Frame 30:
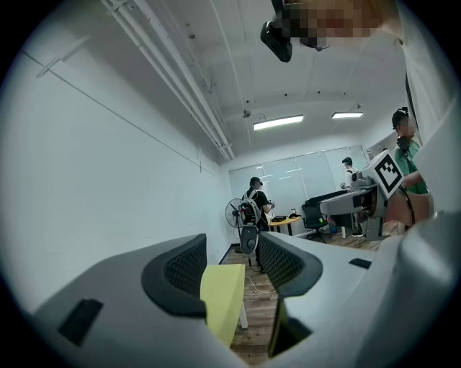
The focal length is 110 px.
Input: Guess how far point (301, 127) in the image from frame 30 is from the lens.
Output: 3.24 m
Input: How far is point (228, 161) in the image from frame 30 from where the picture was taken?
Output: 3.51 m
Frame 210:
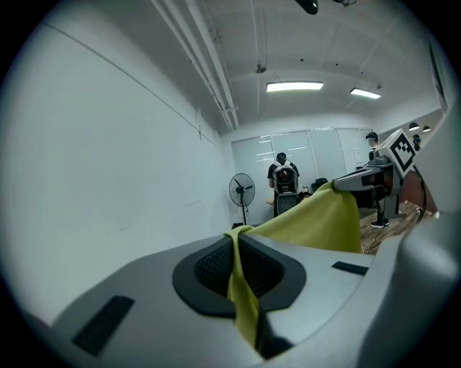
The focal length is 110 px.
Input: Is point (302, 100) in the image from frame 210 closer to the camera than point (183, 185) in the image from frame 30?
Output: no
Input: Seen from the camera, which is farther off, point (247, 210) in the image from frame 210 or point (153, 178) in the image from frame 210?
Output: point (247, 210) in the image from frame 210
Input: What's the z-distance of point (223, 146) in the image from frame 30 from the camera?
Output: 2.54 m
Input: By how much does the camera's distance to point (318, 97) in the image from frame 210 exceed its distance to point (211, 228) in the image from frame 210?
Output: 0.87 m
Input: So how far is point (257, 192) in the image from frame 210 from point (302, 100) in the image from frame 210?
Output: 3.18 m
